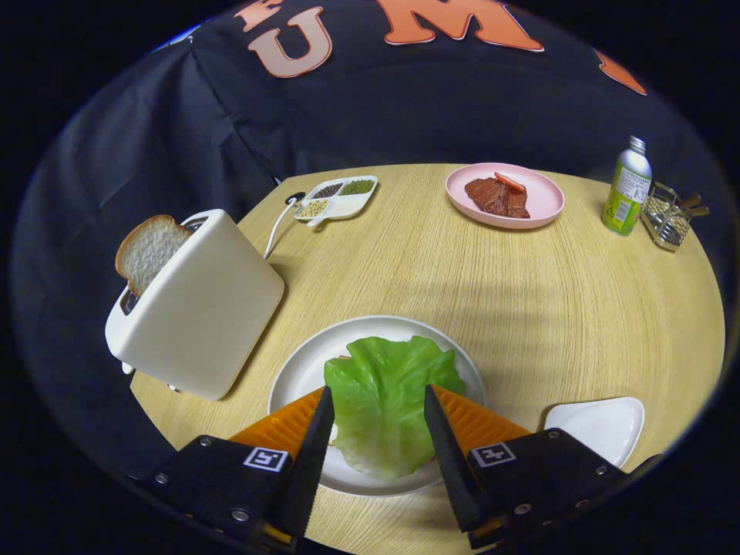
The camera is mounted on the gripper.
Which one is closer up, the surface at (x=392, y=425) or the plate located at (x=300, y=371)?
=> For the surface at (x=392, y=425) versus the plate located at (x=300, y=371), closer to the camera is the surface at (x=392, y=425).
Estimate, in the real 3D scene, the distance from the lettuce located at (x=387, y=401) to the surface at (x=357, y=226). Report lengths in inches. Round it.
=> Taking depth into account, the lettuce located at (x=387, y=401) and the surface at (x=357, y=226) are 13in apart.
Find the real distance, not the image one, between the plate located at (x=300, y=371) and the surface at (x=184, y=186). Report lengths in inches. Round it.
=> The segment joining the plate located at (x=300, y=371) and the surface at (x=184, y=186) has a length of 38in.
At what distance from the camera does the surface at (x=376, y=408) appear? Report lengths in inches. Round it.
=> The surface at (x=376, y=408) lies at roughly 7in from the camera.
